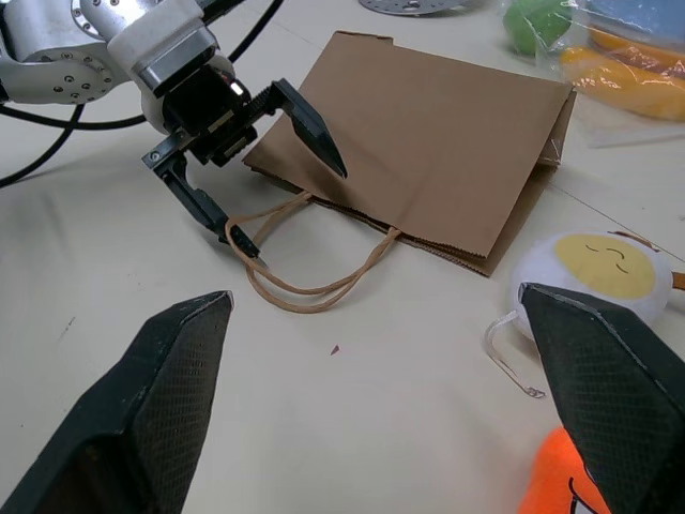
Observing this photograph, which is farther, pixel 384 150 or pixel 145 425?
pixel 384 150

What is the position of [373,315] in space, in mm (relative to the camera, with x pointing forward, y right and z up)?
(249, 21, -33)

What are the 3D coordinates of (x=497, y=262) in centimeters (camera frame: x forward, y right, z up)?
(25.8, 9.7, -0.2)

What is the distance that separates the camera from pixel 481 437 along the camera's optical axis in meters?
0.200

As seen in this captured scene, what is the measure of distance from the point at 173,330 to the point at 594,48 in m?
0.449

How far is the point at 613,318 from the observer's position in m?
0.073

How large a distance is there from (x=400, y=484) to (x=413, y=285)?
0.114 metres

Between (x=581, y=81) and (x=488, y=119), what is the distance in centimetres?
16.6

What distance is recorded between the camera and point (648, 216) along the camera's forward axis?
0.933 feet

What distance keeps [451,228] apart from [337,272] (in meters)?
0.076

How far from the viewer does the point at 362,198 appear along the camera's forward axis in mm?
292

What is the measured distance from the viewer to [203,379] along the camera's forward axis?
8.2cm

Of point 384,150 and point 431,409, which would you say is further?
point 384,150

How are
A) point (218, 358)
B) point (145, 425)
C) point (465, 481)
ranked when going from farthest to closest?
point (465, 481) → point (218, 358) → point (145, 425)

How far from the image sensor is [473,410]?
209 millimetres

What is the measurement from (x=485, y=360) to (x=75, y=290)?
25.9 centimetres

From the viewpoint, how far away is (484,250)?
251mm

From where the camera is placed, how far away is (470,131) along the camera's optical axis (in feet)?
0.956

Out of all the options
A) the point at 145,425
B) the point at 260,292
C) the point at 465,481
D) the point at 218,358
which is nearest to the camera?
the point at 145,425

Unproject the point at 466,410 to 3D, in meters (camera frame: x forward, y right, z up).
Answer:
(0.209, 0.064, -0.075)

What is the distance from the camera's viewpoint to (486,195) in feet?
0.873

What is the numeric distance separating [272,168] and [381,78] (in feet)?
0.361

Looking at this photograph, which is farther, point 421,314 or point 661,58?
point 661,58
